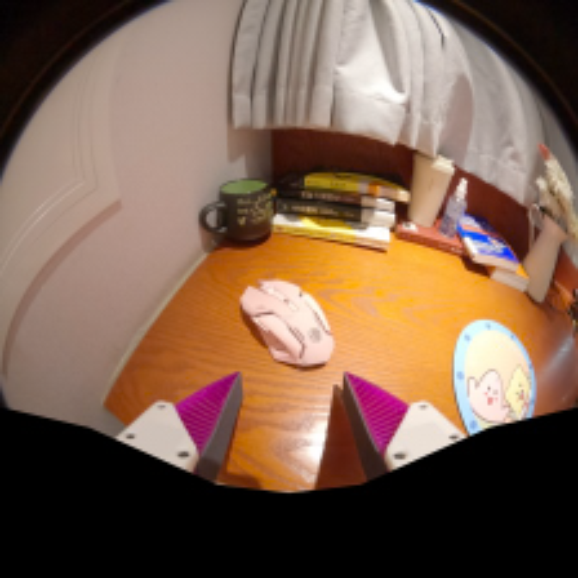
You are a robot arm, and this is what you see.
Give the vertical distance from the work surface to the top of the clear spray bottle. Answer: It reaches 0.15 meters.
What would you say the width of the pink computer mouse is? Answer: About 0.06 meters.
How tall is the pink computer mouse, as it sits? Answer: I'd say 0.04 meters.
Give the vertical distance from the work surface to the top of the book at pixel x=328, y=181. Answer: It reaches 0.09 meters.
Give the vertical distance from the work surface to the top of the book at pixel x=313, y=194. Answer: It reaches 0.07 meters.
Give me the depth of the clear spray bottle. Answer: Looks like 0.33 meters.
